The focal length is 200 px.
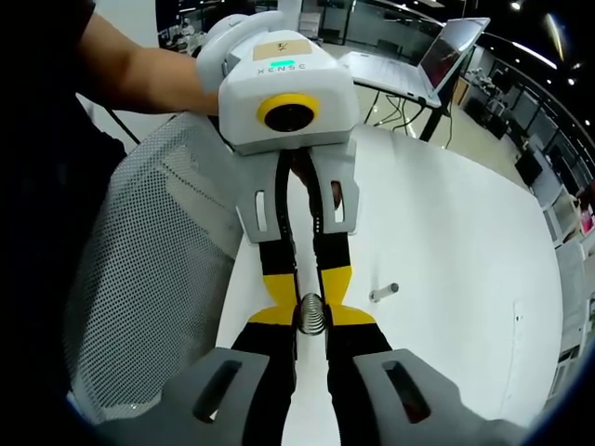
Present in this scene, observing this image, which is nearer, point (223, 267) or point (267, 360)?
point (267, 360)

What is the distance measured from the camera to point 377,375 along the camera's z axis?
4.5cm

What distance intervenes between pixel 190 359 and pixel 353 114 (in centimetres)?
30.4

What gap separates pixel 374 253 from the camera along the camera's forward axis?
0.891 feet

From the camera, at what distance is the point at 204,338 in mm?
215

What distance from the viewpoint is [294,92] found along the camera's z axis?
6.4 centimetres

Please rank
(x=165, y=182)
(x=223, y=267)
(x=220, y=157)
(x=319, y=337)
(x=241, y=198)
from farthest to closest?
(x=223, y=267) > (x=220, y=157) > (x=319, y=337) > (x=165, y=182) > (x=241, y=198)

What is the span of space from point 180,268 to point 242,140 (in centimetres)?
19.1

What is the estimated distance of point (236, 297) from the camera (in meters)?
0.228

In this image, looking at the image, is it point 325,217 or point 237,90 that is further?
point 325,217

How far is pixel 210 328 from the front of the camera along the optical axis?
0.232 meters

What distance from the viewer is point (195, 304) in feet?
0.716

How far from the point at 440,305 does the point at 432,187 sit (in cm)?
24.7

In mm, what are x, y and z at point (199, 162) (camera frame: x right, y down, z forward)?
(-138, -78, 225)

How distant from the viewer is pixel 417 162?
1.291 ft

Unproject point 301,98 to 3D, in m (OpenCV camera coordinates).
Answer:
(-0.001, -0.048, 0.066)

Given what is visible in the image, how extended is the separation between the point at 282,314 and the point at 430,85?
510 mm
